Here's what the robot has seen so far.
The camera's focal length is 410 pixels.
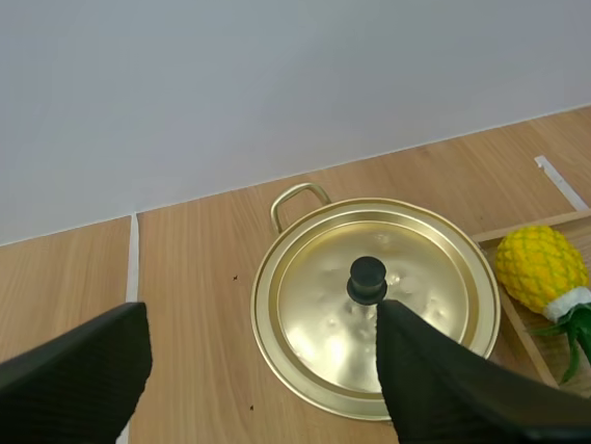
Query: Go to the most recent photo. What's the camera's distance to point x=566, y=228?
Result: 0.355 m.
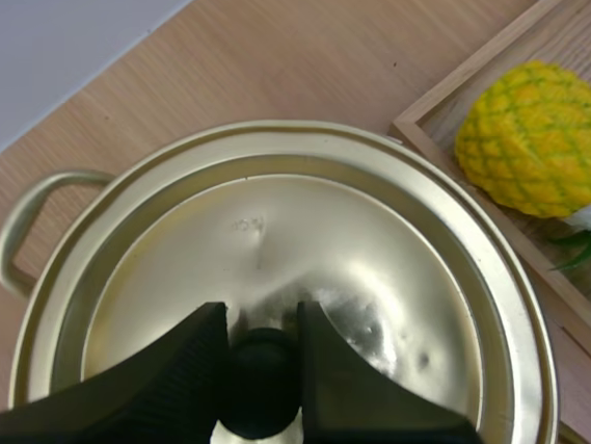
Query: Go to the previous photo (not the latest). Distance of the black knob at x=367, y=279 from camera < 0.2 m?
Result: No.
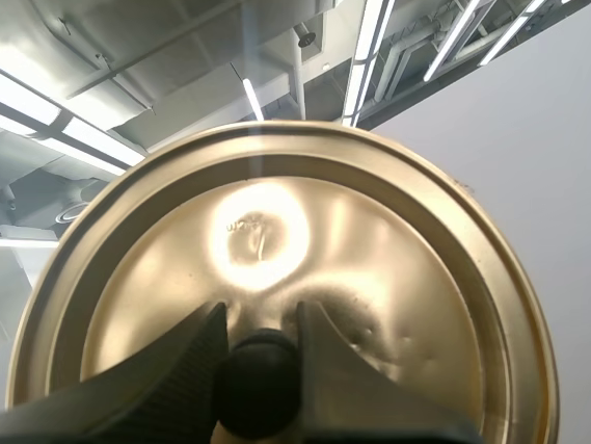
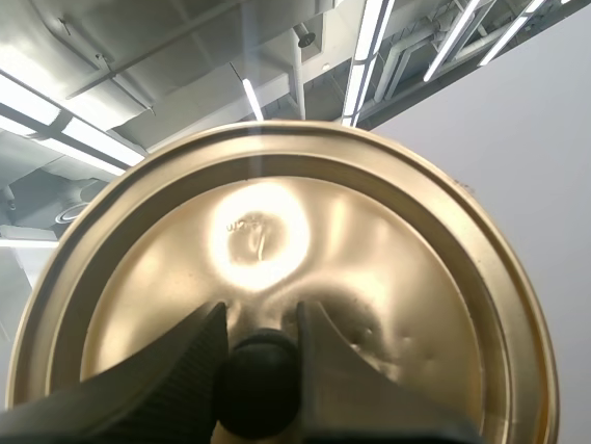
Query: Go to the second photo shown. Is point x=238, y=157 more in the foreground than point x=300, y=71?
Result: Yes.
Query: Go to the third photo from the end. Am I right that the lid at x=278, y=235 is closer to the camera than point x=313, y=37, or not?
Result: Yes.
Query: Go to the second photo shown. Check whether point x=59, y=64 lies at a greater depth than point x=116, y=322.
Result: Yes.
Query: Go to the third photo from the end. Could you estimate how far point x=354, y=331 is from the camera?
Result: 0.134 m.
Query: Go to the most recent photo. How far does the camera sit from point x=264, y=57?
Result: 2.796 m.
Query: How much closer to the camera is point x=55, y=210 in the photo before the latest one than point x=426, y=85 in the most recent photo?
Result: 0.842 m.
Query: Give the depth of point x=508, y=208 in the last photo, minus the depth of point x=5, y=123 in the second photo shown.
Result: 0.250 m.
